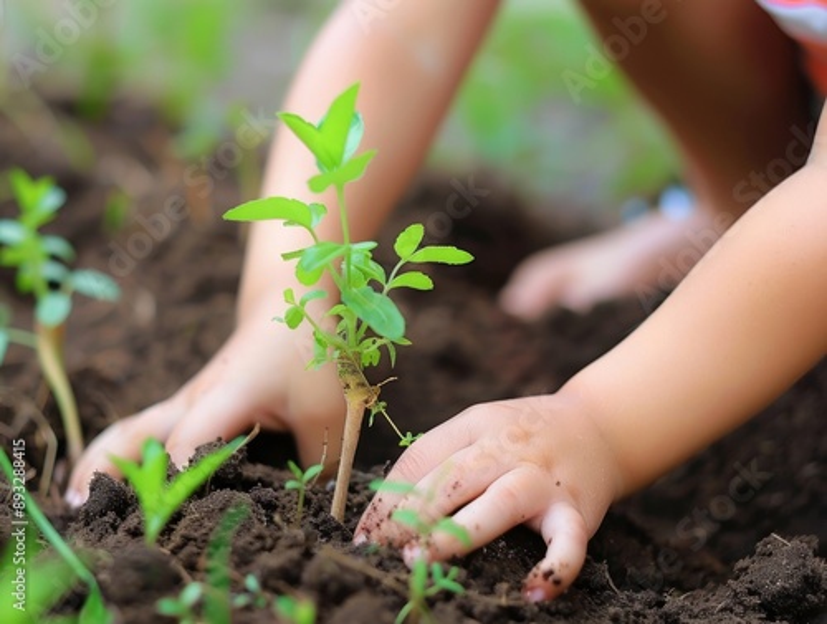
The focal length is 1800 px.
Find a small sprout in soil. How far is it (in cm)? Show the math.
Pixel: (348, 270)
Endpoints: (331, 105), (341, 518)
Span in pixels = √((341 − 331)² + (518 − 105)²) = 413 px
Actual span ≈ 15.5 cm
Depth = focal length × actual span ÷ span in pixels = 1800 × 15.5 ÷ 413 = 67.6 cm
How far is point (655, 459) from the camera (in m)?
0.769
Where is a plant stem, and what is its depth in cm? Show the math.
Pixel: (351, 426)
Endpoints: (339, 520), (354, 363)
Span in pixels = √((354 − 339)² + (520 − 363)²) = 158 px
Actual span ≈ 6.2 cm
Depth = focal length × actual span ÷ span in pixels = 1800 × 6.2 ÷ 158 = 70.6 cm
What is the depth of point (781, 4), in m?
0.870
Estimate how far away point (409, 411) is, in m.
1.006
